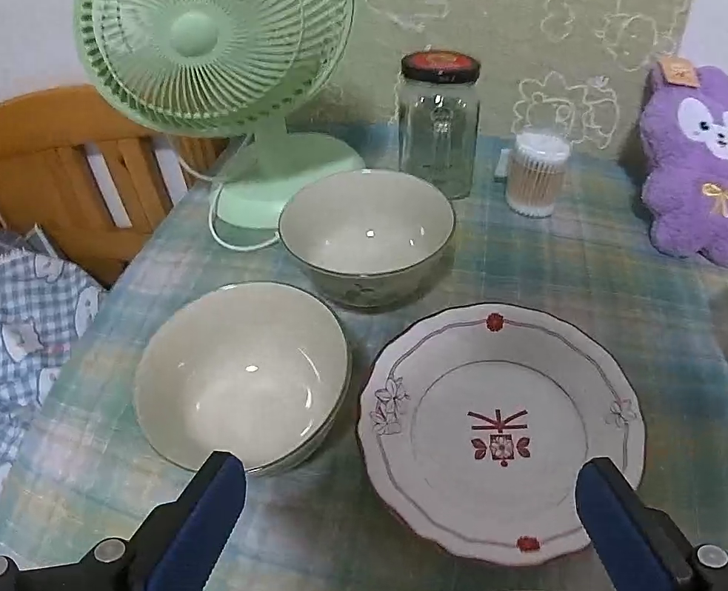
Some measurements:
Prompt: Estimate the distance between the camera and the spot at pixel (x=475, y=409). In metres, please.
Response: Roughly 0.278 m.

Prompt: Depth to the spot at pixel (x=574, y=589), please. In metres, please.
Response: Roughly 0.197 m.

Prompt: Need depth of the spot at pixel (x=241, y=130) from the camera. In metres, please.
Response: Roughly 0.353 m.

Prompt: Checking: how far is the spot at pixel (x=690, y=132) from my camera right now (metres)?
Response: Roughly 0.338 m.

Prompt: Depth of the spot at pixel (x=158, y=109) from the viewer (metres)?
Response: Roughly 0.304 m.

Prompt: Tell me how far into the scene the spot at pixel (x=247, y=86) sits, measured from the camera. In metres, please.
Response: Roughly 0.299 m.

